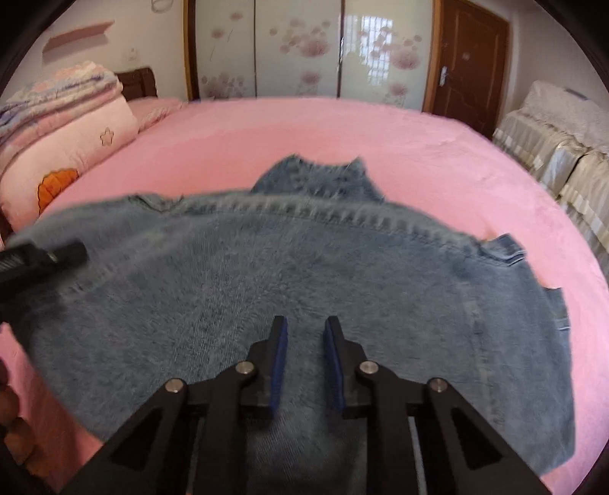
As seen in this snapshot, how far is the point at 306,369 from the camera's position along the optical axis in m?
0.117

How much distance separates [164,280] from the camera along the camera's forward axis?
149 mm

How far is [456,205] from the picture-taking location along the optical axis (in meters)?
0.278

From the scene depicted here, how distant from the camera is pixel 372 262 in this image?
175mm

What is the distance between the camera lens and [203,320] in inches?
5.23

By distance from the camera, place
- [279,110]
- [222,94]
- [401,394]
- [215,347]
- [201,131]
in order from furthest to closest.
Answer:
[222,94], [279,110], [201,131], [215,347], [401,394]

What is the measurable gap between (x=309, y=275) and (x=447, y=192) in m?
0.290

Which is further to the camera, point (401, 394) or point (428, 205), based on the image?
point (428, 205)

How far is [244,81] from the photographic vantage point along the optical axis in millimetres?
1547

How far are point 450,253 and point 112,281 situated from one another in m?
0.306

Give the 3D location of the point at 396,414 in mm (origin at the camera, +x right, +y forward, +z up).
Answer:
(28, 55, -46)

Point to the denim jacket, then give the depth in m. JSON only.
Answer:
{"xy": [304, 274], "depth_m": 0.163}

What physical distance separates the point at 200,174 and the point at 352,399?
376 millimetres

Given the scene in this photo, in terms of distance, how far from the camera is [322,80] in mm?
1461

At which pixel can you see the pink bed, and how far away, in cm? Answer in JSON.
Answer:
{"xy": [304, 126], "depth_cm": 53.6}

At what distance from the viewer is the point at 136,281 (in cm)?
14.2

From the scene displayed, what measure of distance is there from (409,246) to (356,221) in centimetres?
5.4

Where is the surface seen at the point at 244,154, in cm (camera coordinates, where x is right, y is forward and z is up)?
(-11.1, 38.7, 19.9)

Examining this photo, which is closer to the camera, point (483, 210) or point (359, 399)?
point (359, 399)
